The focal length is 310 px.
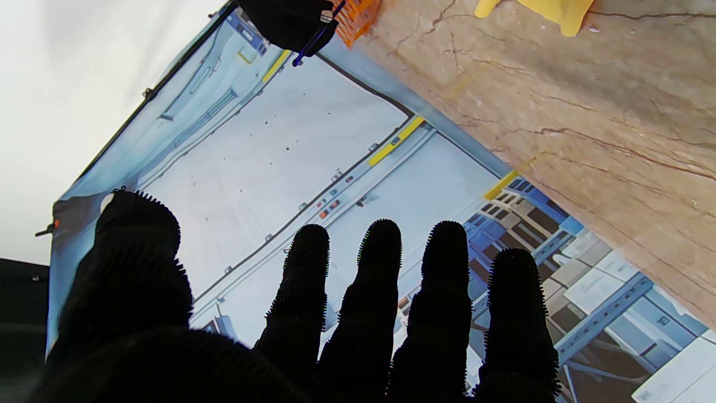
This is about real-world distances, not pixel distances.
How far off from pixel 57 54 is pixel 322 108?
862mm

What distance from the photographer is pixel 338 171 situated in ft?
2.122

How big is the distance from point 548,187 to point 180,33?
1.191 metres

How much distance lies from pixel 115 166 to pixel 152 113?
0.229 meters

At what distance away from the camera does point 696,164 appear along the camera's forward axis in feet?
0.697

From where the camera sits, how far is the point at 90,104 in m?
1.049

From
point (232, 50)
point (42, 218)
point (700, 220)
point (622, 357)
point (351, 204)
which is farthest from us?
point (42, 218)

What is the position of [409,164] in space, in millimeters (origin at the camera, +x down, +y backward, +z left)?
(-90, -586, -113)

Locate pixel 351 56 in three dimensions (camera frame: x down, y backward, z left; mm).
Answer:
(-404, -796, -4)

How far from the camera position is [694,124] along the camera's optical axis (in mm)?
194

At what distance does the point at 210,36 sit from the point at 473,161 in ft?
3.287

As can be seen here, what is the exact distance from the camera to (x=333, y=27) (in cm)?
42.7

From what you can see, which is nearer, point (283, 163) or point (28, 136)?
point (283, 163)

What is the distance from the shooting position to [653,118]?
218mm

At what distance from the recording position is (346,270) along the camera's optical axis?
1.786ft

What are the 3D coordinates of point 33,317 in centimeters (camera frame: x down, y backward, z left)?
(54.7, -155.6, 164.2)

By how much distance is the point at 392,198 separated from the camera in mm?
570

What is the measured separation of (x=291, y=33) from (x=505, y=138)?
338mm

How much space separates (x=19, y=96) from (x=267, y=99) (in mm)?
802

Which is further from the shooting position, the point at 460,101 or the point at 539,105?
the point at 460,101

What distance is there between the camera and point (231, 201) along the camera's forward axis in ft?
2.427

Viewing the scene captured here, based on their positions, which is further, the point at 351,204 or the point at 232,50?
the point at 232,50

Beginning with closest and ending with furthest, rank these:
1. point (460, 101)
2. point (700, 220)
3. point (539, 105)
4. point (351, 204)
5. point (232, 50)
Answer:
point (700, 220)
point (539, 105)
point (460, 101)
point (351, 204)
point (232, 50)
